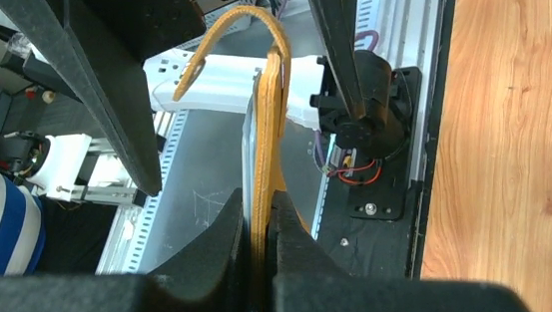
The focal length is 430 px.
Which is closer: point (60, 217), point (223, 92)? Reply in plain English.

Point (223, 92) is closest.

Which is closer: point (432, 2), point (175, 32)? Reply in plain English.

Point (175, 32) is closest.

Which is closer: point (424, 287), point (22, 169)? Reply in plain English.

Point (424, 287) is closest.

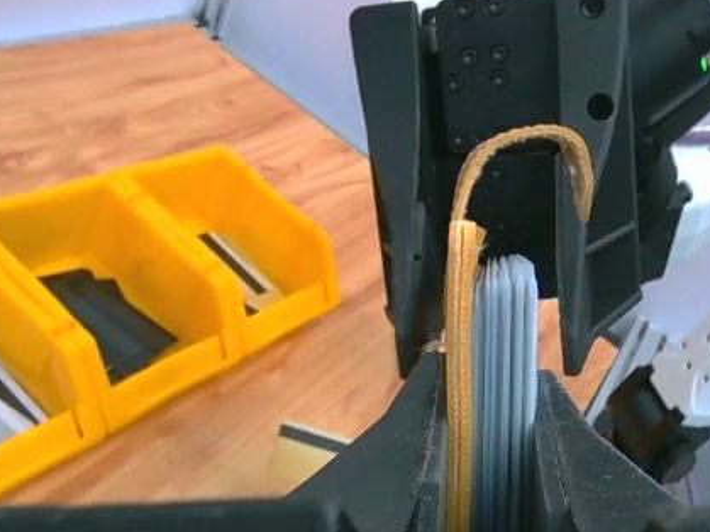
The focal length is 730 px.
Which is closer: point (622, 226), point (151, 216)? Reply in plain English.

Point (622, 226) is closest.

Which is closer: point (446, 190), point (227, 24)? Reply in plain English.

Point (446, 190) is closest.

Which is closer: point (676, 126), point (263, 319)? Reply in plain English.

Point (676, 126) is closest.

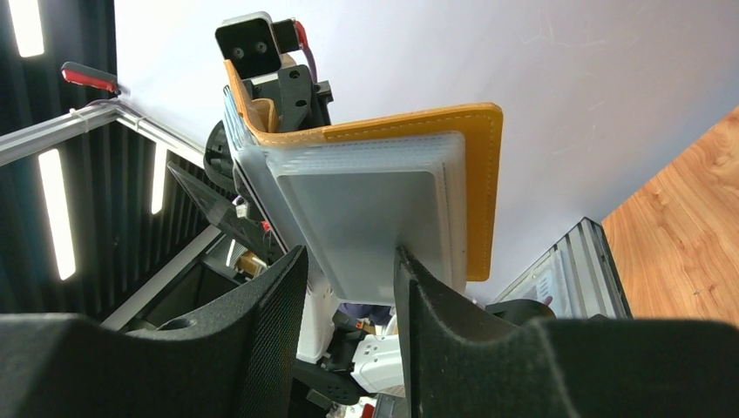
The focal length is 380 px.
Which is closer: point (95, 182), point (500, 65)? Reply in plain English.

Point (500, 65) is closest.

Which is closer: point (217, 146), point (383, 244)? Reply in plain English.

Point (383, 244) is closest.

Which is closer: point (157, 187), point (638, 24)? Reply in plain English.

Point (638, 24) is closest.

